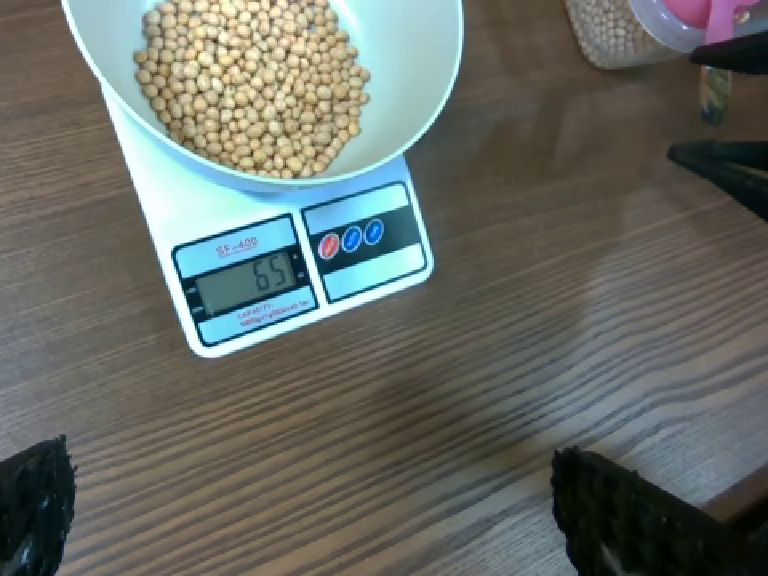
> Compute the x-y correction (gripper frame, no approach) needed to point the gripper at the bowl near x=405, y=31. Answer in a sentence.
It's 4.1 centimetres right and 7.4 centimetres up in the gripper's frame.
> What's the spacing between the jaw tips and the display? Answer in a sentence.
It's 19.5 centimetres.
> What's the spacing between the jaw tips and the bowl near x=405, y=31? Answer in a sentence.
It's 24.4 centimetres.
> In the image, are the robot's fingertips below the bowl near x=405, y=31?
Yes.
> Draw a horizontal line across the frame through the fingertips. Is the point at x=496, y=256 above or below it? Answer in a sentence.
The point at x=496, y=256 appears above the fingertips in the frame.
